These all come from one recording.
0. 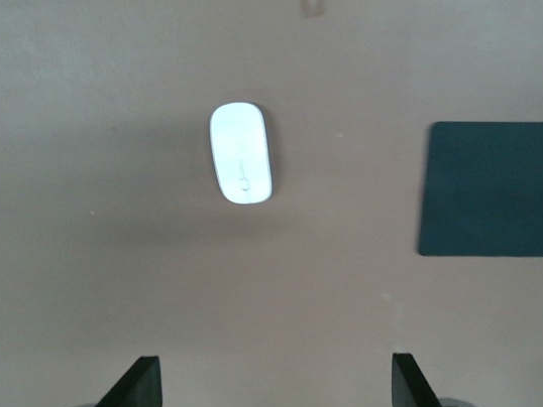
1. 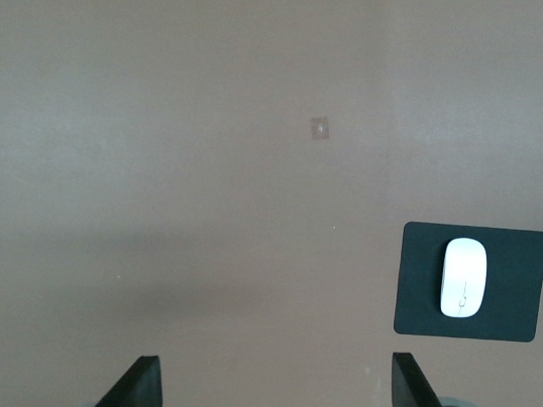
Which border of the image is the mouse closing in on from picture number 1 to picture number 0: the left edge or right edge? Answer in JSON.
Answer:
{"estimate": "left edge"}
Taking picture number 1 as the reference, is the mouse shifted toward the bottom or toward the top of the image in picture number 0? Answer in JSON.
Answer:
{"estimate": "toward the top"}
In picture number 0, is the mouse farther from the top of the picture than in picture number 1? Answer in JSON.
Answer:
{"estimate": "no"}
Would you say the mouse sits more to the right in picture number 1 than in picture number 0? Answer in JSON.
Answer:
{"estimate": "yes"}
